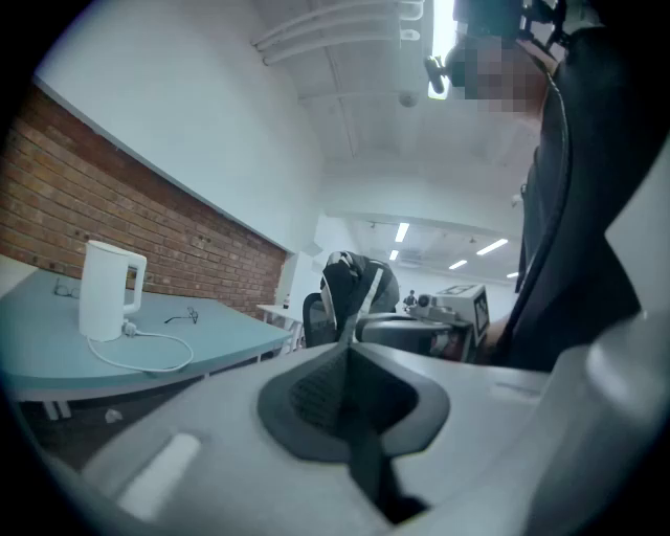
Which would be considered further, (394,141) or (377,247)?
(377,247)

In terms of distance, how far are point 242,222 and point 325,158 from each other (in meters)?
1.94

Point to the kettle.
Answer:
(109, 290)

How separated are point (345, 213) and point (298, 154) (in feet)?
3.17

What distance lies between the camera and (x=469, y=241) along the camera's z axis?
11.875ft

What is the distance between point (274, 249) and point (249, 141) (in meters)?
1.14

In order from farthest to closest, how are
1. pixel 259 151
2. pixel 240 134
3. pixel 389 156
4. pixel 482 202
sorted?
pixel 389 156
pixel 482 202
pixel 259 151
pixel 240 134

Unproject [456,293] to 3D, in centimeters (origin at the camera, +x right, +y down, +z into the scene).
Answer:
(15.0, 3.7, 17.4)

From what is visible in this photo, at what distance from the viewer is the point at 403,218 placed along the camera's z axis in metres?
1.96

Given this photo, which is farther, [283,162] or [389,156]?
[389,156]

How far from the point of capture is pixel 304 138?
1.66 metres

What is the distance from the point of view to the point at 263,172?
1214 mm

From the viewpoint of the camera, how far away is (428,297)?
204 millimetres

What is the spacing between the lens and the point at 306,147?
1.75 m

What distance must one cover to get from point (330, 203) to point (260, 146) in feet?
3.95

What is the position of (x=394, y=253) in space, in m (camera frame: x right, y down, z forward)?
(1.955, -0.389, 5.494)

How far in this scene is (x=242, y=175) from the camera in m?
1.02

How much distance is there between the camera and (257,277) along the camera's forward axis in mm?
1547
